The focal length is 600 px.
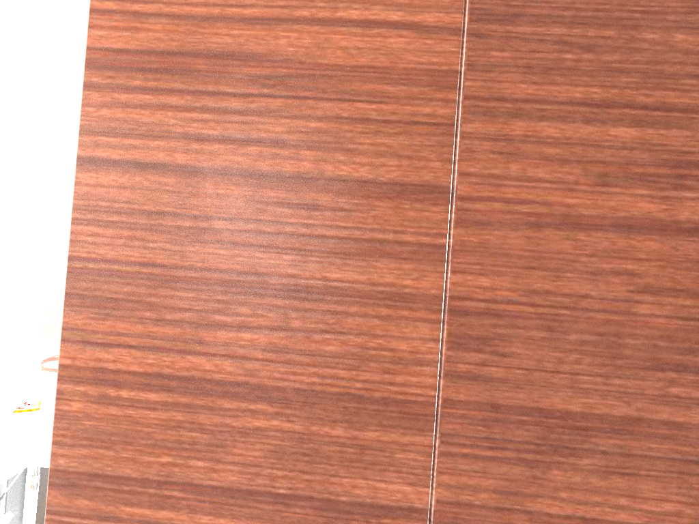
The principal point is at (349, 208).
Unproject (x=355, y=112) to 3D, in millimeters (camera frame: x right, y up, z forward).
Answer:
(8, 122, 774)

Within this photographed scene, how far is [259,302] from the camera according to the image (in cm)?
78

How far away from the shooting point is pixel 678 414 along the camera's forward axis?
728mm

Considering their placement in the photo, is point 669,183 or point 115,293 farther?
point 115,293

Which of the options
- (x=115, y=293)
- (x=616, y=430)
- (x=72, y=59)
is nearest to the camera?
(x=616, y=430)

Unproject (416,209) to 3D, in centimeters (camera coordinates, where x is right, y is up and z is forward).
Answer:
(9, 0, 76)

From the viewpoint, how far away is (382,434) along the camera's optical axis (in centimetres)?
76

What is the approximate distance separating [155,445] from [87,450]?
3.7 inches

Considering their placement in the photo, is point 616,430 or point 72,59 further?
point 72,59

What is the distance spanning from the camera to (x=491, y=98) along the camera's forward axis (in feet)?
2.49

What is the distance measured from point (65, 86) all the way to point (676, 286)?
520cm

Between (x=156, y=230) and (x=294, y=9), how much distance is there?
34cm

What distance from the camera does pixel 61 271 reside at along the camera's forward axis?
497 cm

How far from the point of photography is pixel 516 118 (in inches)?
29.8

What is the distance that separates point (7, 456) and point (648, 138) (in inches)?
73.0

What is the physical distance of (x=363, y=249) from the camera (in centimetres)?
77

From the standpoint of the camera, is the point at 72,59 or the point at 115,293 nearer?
the point at 115,293

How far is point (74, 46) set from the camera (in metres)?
4.03

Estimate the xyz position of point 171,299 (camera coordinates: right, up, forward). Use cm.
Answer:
(-23, -12, 79)

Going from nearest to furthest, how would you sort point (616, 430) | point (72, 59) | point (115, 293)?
point (616, 430)
point (115, 293)
point (72, 59)

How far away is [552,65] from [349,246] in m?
0.34

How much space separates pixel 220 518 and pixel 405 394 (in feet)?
0.94

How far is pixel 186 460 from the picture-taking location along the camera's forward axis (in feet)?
2.55
